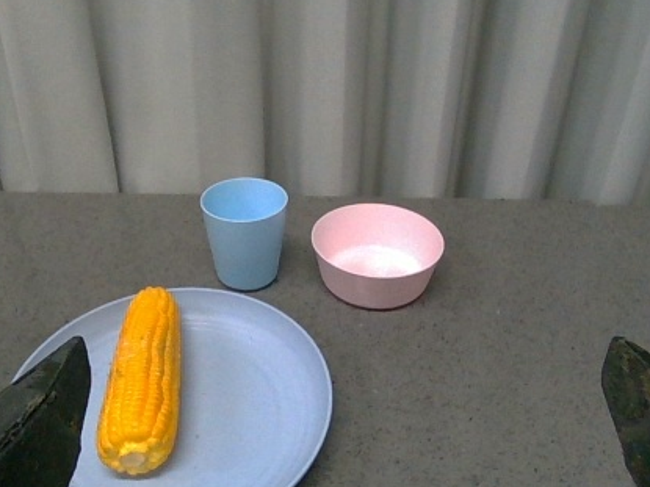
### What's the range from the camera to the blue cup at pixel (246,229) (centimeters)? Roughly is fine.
roughly 52 cm

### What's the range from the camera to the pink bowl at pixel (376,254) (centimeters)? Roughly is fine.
roughly 62 cm

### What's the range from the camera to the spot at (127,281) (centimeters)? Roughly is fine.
roughly 58 cm

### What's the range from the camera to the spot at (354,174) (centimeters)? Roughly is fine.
roughly 73 cm

